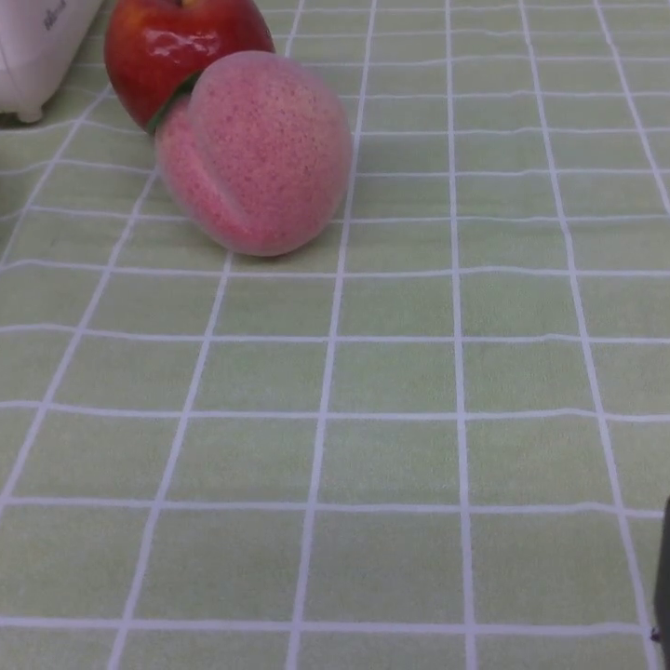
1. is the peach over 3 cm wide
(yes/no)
yes
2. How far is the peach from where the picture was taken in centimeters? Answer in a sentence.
Measured from the camera, the peach is 32 cm away.
